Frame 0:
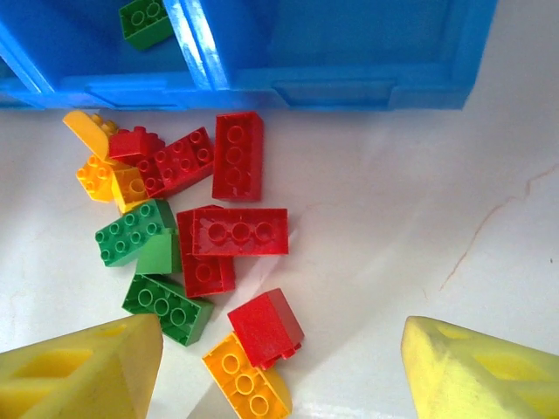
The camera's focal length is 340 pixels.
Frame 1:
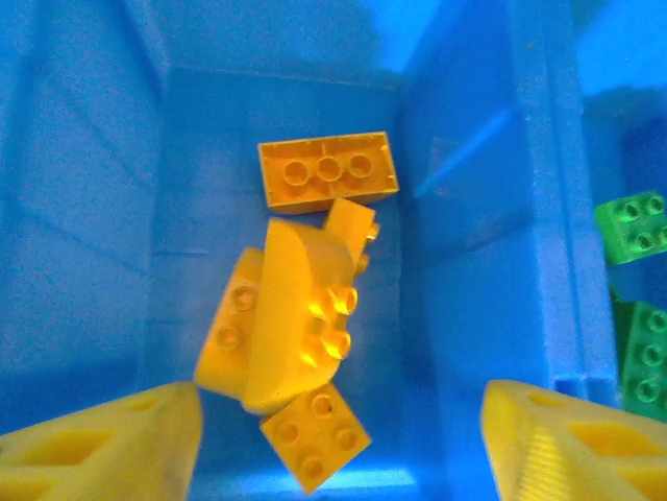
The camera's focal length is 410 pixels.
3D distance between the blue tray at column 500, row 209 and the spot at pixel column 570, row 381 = 0.053 metres.
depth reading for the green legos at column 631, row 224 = 0.203 metres.
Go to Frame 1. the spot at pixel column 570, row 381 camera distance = 0.104 metres.
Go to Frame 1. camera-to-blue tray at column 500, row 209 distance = 0.129 metres.
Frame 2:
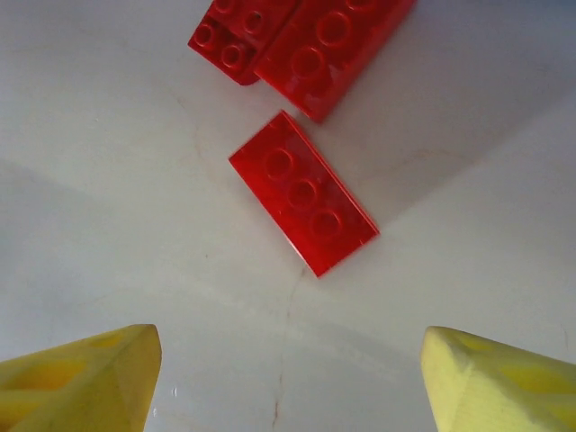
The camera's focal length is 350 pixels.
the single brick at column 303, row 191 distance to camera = 0.145 metres.
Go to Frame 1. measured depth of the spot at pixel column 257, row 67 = 0.215 metres.
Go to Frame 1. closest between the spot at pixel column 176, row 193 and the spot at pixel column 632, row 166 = The spot at pixel column 176, row 193.
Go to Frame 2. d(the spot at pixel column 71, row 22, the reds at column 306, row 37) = 0.141 metres.
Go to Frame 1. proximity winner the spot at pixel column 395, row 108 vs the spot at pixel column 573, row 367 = The spot at pixel column 573, row 367.
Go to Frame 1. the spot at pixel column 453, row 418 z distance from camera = 0.152 metres.
